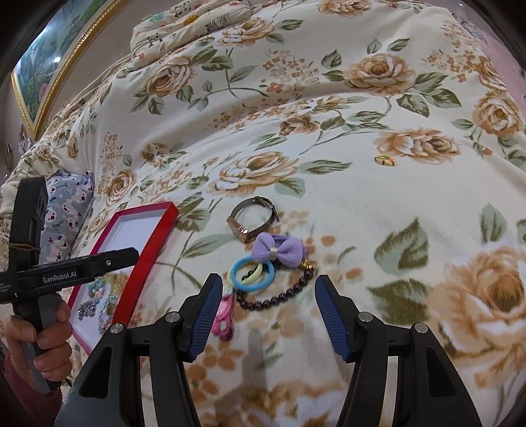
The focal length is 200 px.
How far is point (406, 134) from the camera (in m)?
0.258
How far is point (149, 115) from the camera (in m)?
0.481
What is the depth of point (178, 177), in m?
0.444
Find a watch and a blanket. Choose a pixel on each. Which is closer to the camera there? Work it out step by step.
Watch: at (245, 235), depth ≈ 22.9 cm
Blanket: at (229, 102), depth ≈ 45.7 cm
Compare the depths: 22.9 < 45.7
Closer to the camera: watch
